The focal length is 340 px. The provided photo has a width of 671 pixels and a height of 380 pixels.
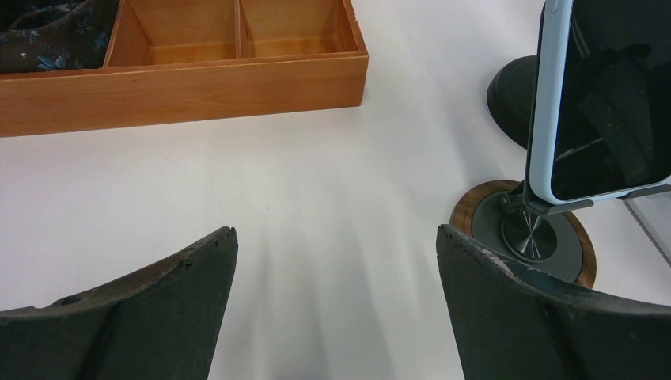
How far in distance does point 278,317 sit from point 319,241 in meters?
0.051

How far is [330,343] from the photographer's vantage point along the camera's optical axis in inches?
7.31

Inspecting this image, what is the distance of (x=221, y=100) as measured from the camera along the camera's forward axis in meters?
0.247

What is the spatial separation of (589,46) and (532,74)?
18.4 centimetres

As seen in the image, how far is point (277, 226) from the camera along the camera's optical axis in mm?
220

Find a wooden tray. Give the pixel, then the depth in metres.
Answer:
(183, 91), 0.234 metres

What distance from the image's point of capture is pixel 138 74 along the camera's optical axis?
0.708 feet

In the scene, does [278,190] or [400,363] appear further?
[278,190]

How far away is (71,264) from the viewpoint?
0.199 metres

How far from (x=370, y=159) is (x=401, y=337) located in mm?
123

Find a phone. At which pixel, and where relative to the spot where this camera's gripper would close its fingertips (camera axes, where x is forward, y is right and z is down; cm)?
(597,95), offset (-1.0, 10.8, -5.8)

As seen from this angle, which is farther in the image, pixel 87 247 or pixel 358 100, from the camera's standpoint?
pixel 358 100

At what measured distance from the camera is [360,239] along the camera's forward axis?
0.719 feet

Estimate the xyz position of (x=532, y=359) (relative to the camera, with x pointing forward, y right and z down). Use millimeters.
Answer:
(75, 43, 37)

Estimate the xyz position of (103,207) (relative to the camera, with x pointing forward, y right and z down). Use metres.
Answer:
(0.219, -0.154, 0.010)

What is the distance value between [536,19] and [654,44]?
0.908 feet

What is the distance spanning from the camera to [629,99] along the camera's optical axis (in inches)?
5.59

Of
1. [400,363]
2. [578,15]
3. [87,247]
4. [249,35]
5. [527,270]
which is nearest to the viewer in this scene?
[527,270]

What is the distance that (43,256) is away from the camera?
0.201 m
